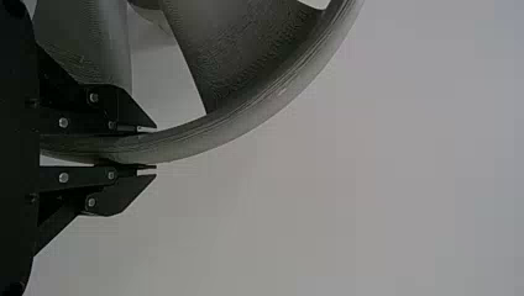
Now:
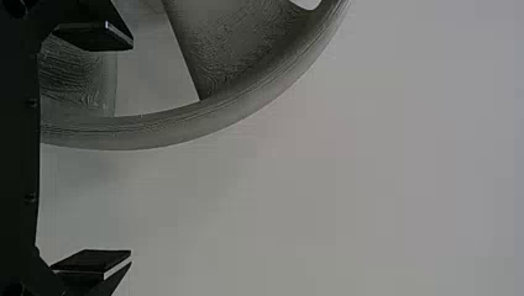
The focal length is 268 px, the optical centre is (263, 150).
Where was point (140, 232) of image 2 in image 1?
[142, 231]
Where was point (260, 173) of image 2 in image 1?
[253, 185]
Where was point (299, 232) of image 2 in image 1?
[285, 240]
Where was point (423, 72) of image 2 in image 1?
[407, 102]
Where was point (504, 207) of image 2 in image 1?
[471, 230]
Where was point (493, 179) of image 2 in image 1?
[463, 203]
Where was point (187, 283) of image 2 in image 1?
[181, 278]
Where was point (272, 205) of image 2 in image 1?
[262, 214]
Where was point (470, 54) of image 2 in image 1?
[450, 89]
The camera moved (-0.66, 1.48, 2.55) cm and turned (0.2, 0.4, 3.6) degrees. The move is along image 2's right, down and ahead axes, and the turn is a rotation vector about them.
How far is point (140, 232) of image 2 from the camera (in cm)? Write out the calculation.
Same point in image 1: (142, 231)
Lens distortion: small
Corrected for the turn = (142, 231) rotated by (-0.2, -0.4, -3.6) degrees = (145, 240)
Parallax in y = 240 - 232 = 8 px, too small to triangulate
Estimated depth: about 22.7 cm
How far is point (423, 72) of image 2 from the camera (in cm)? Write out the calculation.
Same point in image 1: (407, 102)
Lens distortion: small
Corrected for the turn = (407, 102) rotated by (-0.2, -0.4, -3.6) degrees = (401, 94)
Parallax in x = 401 - 423 = -22 px
Pixels from centre = 401 - 263 = 138 px
Depth = (focal length * move right - pixels from centre * move ahead) / parallax = (268 * (-0.66) - 138 * 2.55) / (-22) = (-176.88 - 351.9) / (-22) = -528.78 / (-22) = 24.0 cm
